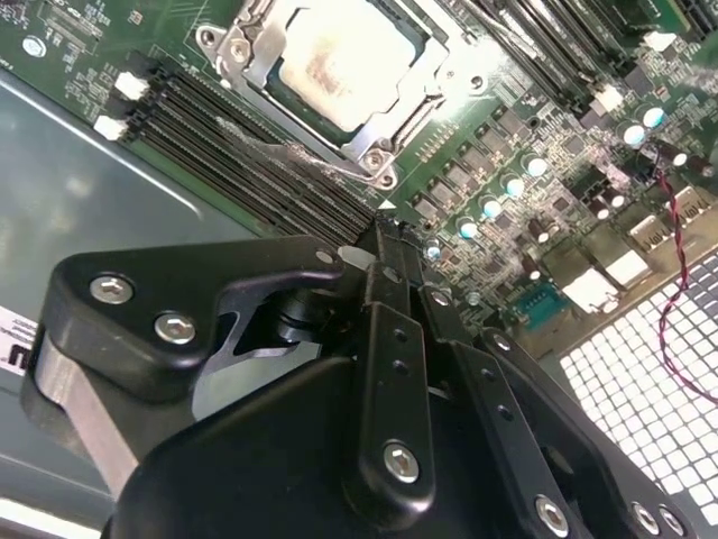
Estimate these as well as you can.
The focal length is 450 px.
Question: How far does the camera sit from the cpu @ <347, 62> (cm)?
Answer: around 17.1 cm

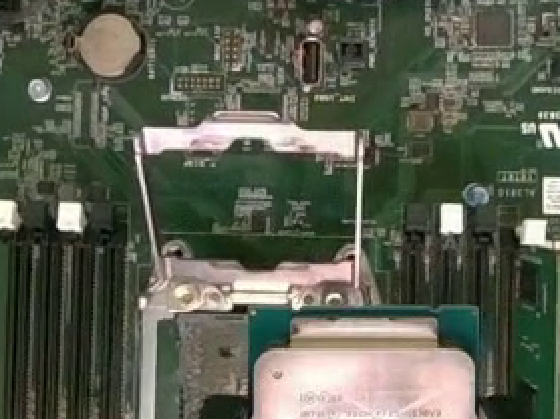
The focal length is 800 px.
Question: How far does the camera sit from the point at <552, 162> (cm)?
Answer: around 24.9 cm

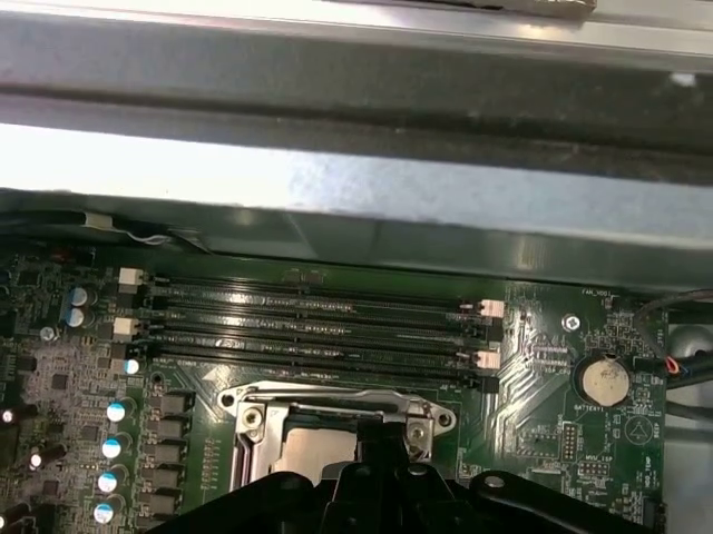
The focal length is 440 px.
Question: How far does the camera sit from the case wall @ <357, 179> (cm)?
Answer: around 4.6 cm

